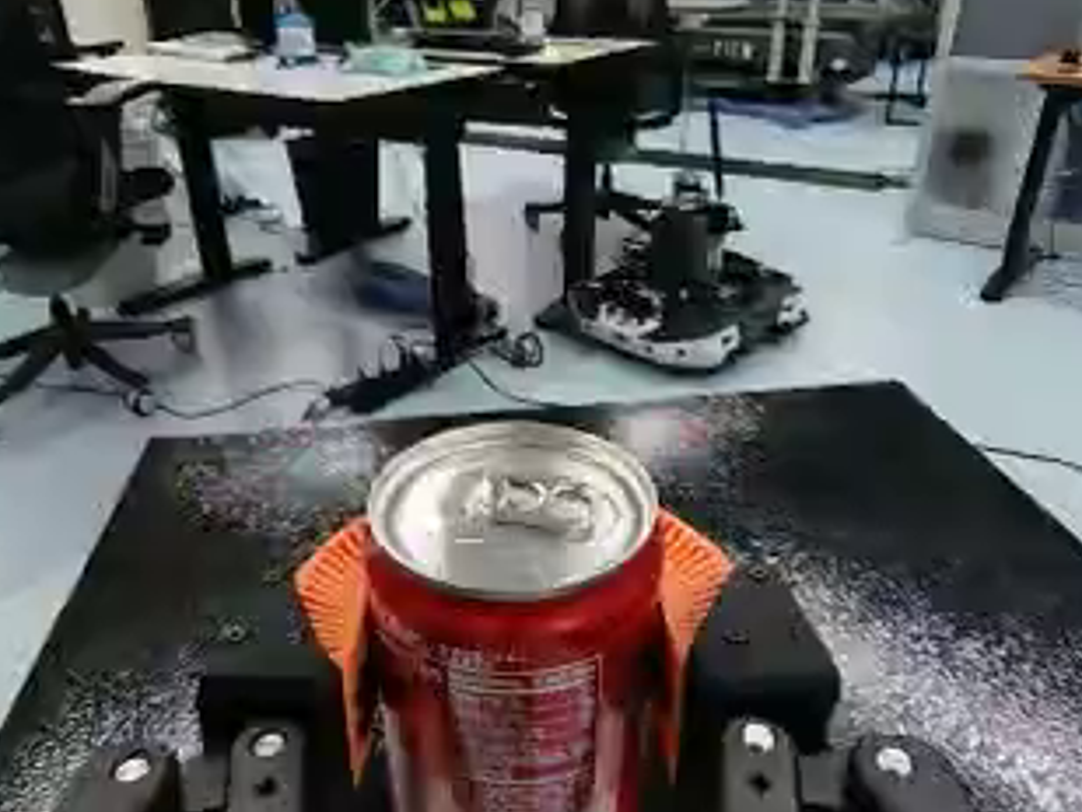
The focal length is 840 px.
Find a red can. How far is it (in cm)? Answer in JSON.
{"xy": [512, 733], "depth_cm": 14.8}
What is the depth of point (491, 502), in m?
0.154
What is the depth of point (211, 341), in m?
2.540
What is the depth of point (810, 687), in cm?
13.4
